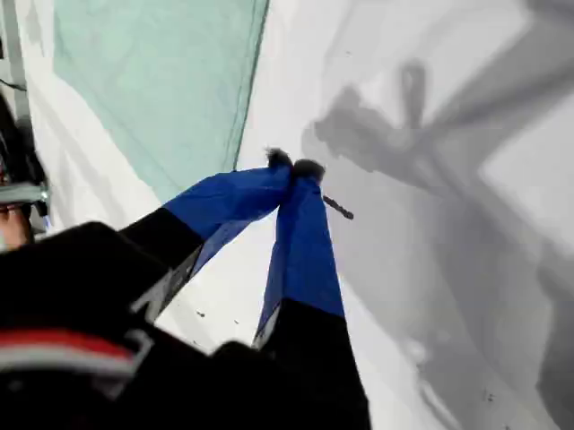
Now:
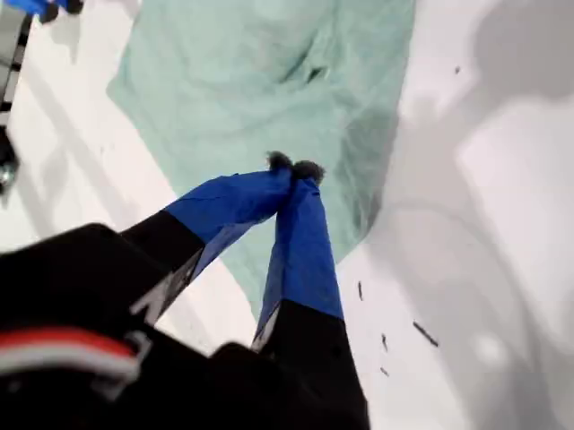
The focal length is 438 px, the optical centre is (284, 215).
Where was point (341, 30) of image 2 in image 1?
out of view
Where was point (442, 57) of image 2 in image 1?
out of view
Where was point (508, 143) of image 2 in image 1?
out of view
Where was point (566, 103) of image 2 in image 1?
out of view
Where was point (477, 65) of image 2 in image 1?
out of view
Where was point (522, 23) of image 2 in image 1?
out of view
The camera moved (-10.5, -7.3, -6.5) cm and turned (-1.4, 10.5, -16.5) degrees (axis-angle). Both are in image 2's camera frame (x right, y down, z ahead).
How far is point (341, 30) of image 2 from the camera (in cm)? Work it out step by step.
In image 1: out of view, so can't triangulate
Depth by eye ≈ 29.0 cm
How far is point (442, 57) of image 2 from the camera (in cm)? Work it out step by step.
In image 1: out of view, so can't triangulate
Depth by eye ≈ 25.2 cm
